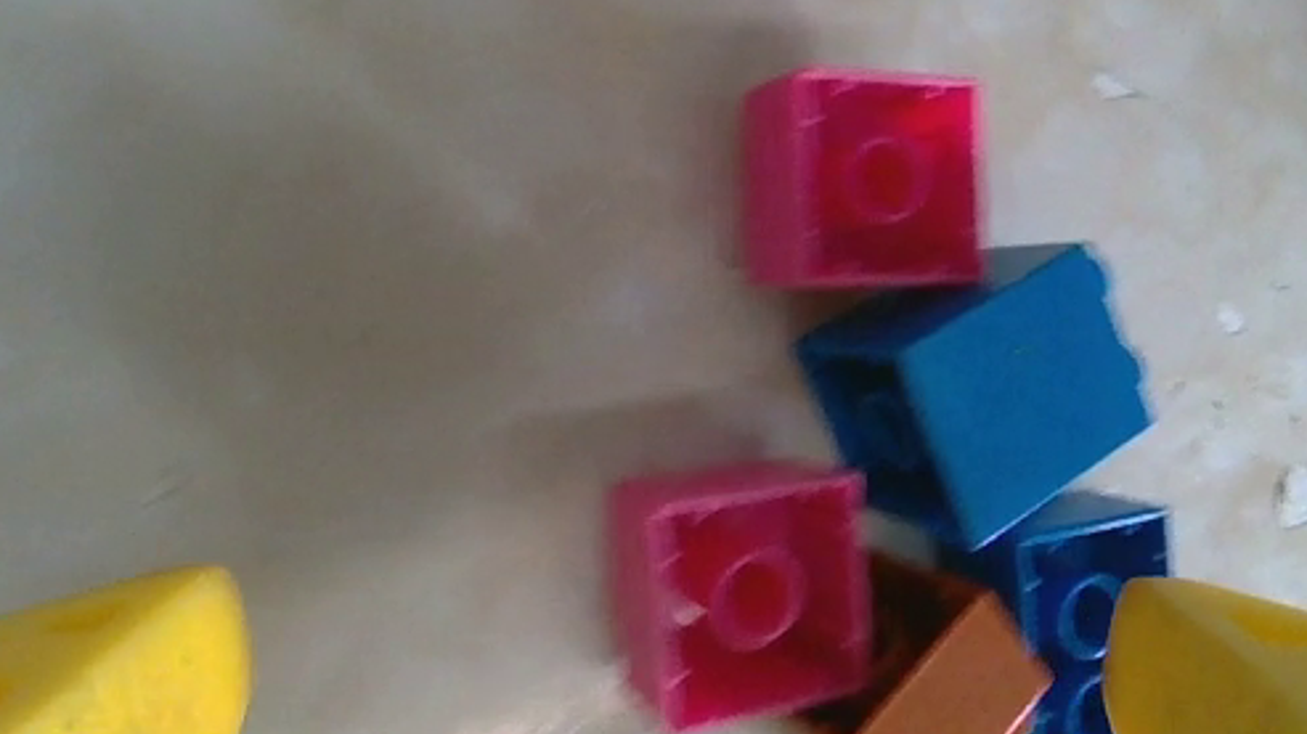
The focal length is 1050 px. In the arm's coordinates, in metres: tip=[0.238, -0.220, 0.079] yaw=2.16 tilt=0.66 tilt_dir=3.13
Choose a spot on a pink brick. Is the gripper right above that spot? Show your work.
Pink brick: pixel (740, 589)
Where the gripper would land: (496, 510)
Gap right in the image ≈ 0.031 m
Gap up in the image ≈ -0.010 m
Image right, in the arm's axes = (cos(yaw), sin(yaw)) = (cos(2.16), sin(2.16)) = (-0.556, 0.831)
Image up, in the arm's axes = (-sin(yaw), cos(yaw)) = (-0.831, -0.556)
Move = gap right * image right + gap up * image up = 0.031 * (-0.556, 0.831) + (-0.010) * (-0.831, -0.556) = (-0.009, 0.031) m
New position = tip + move = (0.238, -0.220) + (-0.009, 0.031) = (0.229, -0.189) m
Distance to move = sqrt((-0.009)^2 + 0.031^2) = 0.032 m
Lined up (within 0.02 m)? 0.032 >= 0.02, so no
